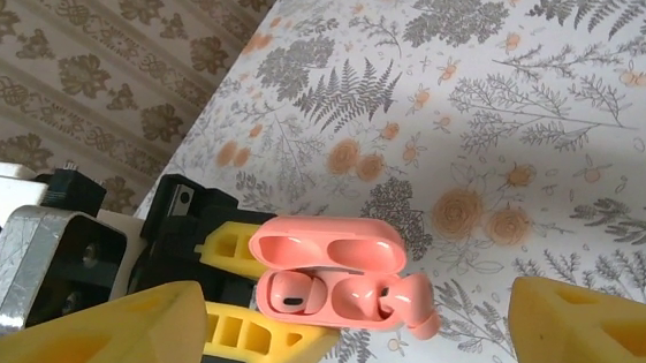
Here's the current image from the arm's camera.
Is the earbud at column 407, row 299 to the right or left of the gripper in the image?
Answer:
Right.
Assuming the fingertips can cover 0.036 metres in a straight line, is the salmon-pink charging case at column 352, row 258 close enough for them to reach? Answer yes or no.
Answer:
No.
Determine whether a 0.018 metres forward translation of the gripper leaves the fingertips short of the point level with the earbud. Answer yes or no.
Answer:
Yes.
